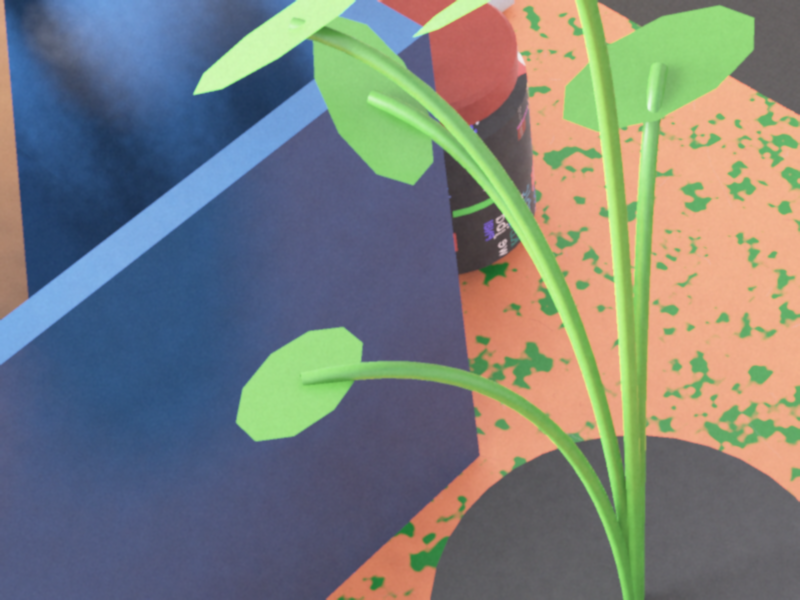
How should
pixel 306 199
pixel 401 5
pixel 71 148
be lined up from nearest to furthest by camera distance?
1. pixel 306 199
2. pixel 401 5
3. pixel 71 148

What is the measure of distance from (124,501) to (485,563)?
0.361 feet

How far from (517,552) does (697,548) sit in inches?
2.11

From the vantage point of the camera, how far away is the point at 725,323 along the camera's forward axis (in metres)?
0.75

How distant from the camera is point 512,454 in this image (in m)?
0.72

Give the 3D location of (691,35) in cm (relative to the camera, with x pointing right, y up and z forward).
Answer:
(6.8, 6.2, 43.6)

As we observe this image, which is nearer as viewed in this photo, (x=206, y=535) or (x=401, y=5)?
(x=206, y=535)

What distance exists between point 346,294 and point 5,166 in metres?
0.11

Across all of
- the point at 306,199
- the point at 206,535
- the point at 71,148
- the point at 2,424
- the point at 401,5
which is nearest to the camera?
the point at 2,424

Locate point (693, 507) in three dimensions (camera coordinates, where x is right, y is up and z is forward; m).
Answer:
(0.089, -0.063, 0.564)

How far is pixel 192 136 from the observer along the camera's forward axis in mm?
696

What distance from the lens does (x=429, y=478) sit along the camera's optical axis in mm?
696

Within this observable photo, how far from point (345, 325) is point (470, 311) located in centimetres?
17.2

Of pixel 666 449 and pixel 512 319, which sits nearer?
pixel 666 449

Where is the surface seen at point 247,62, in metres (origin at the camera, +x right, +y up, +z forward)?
(-0.034, 0.052, 0.409)

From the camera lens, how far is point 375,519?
2.234 ft

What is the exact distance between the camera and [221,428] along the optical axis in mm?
576

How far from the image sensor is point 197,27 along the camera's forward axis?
2.080 ft

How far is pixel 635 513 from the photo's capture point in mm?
502

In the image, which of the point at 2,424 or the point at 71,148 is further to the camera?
the point at 71,148

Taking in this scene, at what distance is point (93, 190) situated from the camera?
0.81 m

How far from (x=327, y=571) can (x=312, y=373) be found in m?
0.26

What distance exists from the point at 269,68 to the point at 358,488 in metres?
0.15
